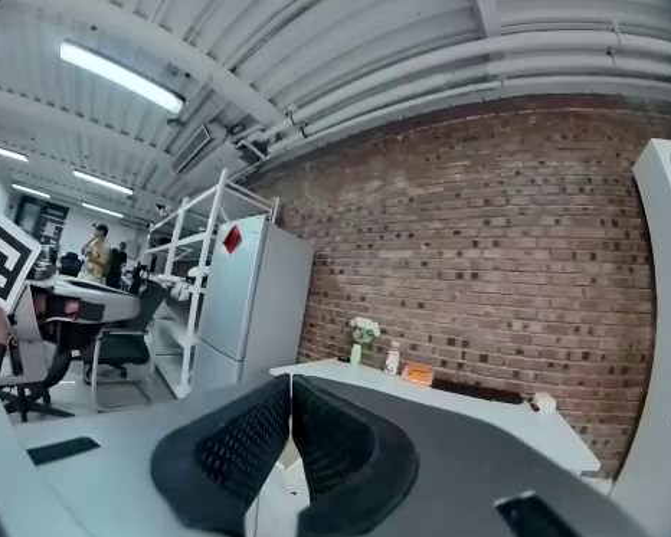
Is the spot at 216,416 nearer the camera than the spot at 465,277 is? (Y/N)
Y
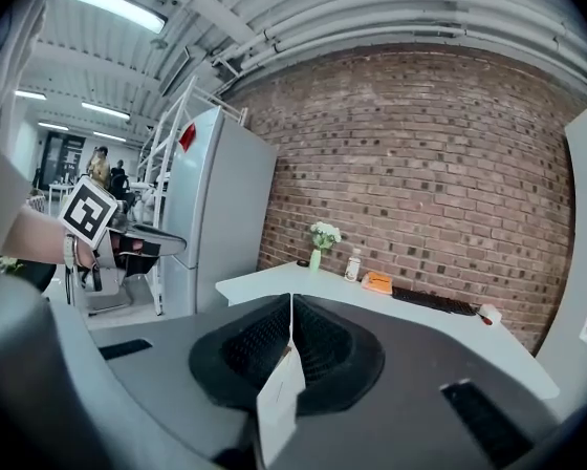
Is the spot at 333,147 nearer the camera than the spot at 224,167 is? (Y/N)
N
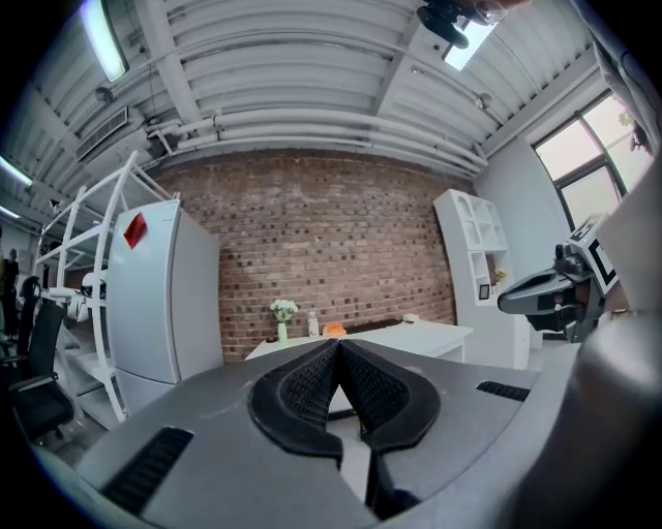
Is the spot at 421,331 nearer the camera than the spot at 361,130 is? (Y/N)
Y
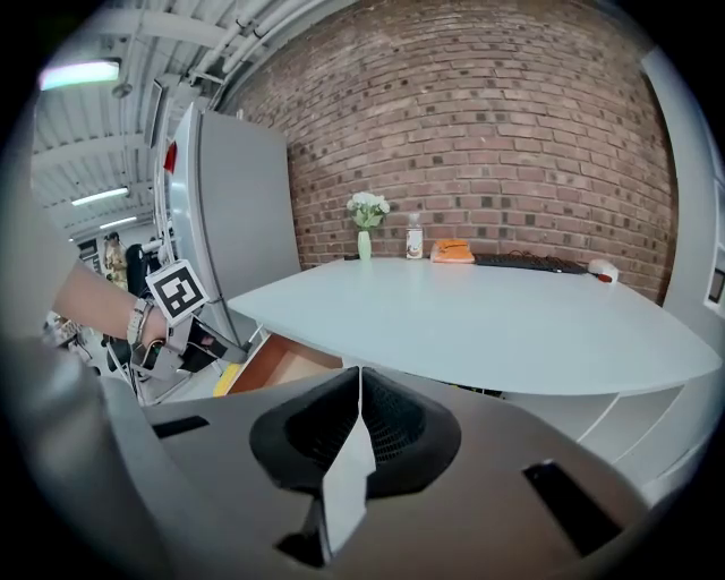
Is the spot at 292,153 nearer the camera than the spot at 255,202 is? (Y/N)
N
